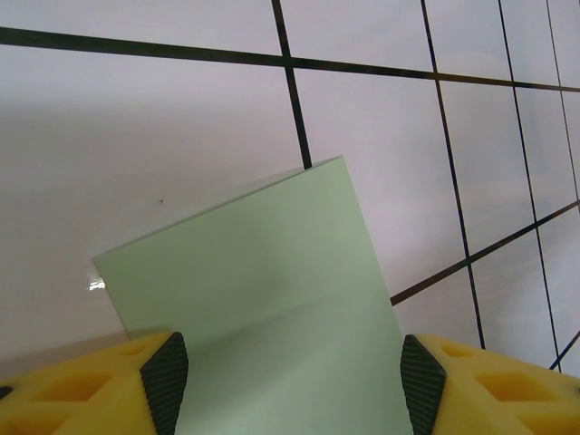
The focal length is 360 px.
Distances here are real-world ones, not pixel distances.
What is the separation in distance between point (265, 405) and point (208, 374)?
24 mm

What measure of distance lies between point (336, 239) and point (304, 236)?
1.6cm

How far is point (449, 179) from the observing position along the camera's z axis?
0.615 feet

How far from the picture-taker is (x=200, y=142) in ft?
0.351

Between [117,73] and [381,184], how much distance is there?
4.24 inches

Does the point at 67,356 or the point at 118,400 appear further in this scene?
the point at 67,356

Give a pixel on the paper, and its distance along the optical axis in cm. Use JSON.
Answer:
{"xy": [262, 281], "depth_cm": 11.6}

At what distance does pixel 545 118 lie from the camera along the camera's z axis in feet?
0.914

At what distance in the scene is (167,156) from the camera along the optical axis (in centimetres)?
10.1

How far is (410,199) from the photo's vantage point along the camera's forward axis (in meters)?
0.166

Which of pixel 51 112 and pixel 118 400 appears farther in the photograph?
pixel 51 112

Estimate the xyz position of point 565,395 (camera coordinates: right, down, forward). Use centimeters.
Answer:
(4.7, 3.0, 6.1)

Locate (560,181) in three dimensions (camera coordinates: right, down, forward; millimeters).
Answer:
(221, -31, 288)

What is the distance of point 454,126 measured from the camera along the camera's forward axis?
19.5 cm

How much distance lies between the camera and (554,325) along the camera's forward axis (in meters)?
0.257

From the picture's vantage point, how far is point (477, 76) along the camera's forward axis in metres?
0.216

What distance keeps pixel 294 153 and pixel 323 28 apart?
0.180 feet

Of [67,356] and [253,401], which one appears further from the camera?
[253,401]
